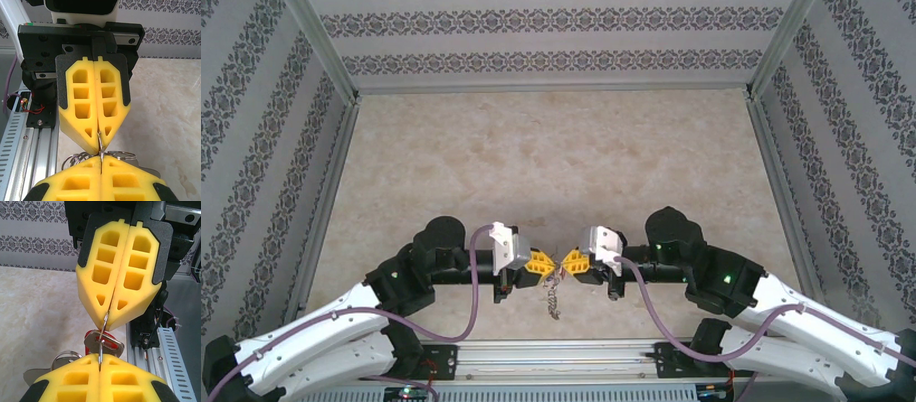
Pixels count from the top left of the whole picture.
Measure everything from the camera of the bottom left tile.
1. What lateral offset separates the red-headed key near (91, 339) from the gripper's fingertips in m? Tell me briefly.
From here, 0.006 m left.
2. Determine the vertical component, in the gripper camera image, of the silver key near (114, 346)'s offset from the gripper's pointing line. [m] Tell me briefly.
Just 0.001 m up.
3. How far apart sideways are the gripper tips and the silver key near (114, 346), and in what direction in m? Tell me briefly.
Looks like 0.010 m right.
